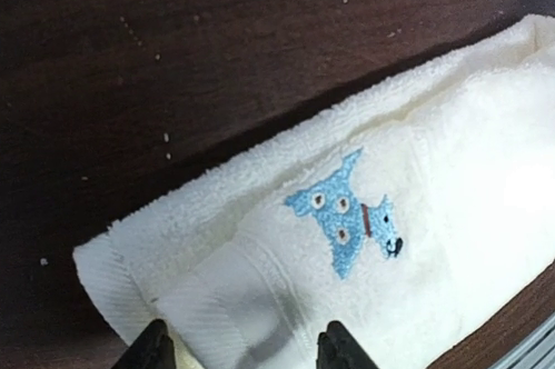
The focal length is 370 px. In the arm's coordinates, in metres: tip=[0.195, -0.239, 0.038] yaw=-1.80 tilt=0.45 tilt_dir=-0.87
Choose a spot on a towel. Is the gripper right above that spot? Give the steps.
Towel: at (455, 157)
Spot straight below the gripper: (244, 335)
Error right in the image ≈ 0.086 m
Error up in the image ≈ 0.046 m
Image right, in the arm's axes = (cos(yaw), sin(yaw)) = (cos(-1.80), sin(-1.80)) = (-0.227, -0.974)
Image up, in the arm's axes = (-sin(yaw), cos(yaw)) = (0.974, -0.227)
Move = error right * image right + error up * image up = 0.086 * (-0.227, -0.974) + 0.046 * (0.974, -0.227) = (0.025, -0.094) m
New position = tip + move = (0.195, -0.239) + (0.025, -0.094) = (0.220, -0.333) m
Length of the move = sqrt(0.025^2 + (-0.094)^2) = 0.097 m
Lined up (within 0.02 m)? 0.097 >= 0.02, so no
